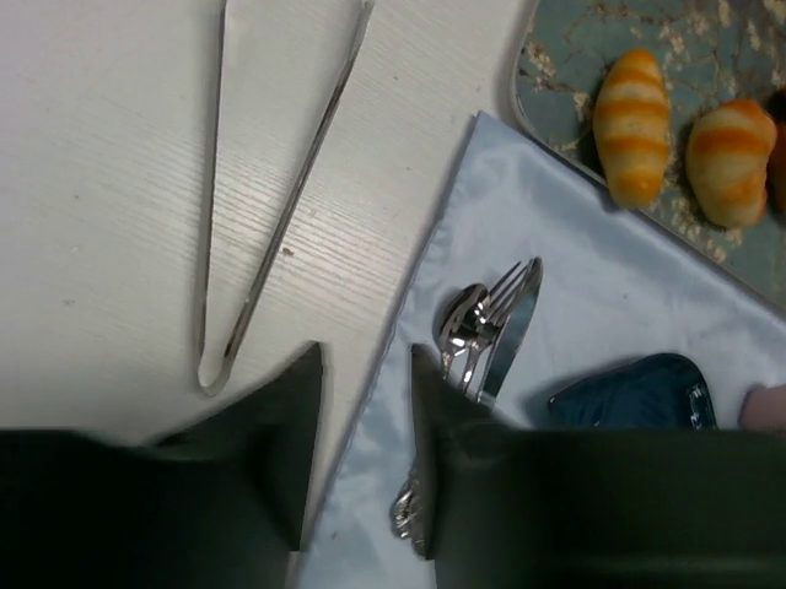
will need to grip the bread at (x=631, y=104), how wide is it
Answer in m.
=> 0.052 m
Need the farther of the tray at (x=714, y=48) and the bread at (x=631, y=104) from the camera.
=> the tray
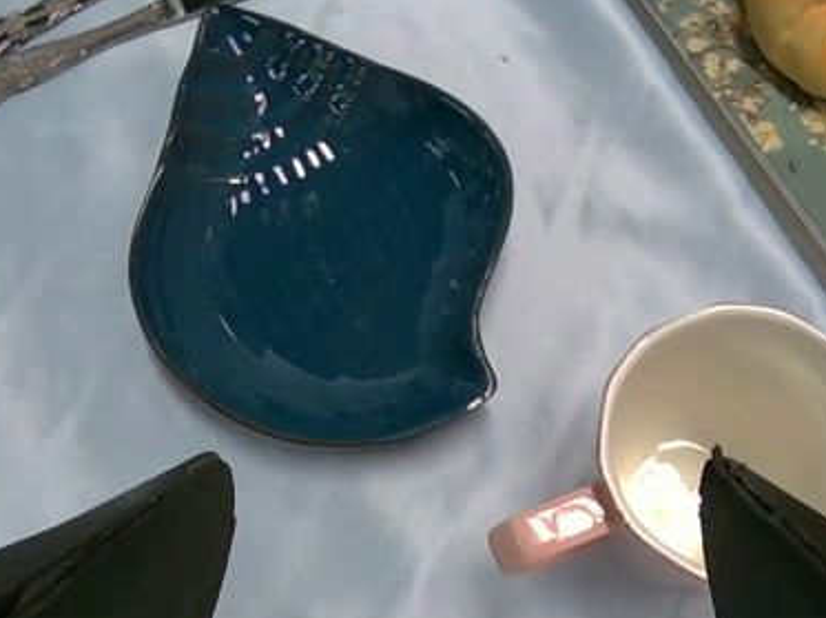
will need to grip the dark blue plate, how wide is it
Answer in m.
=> 0.145 m
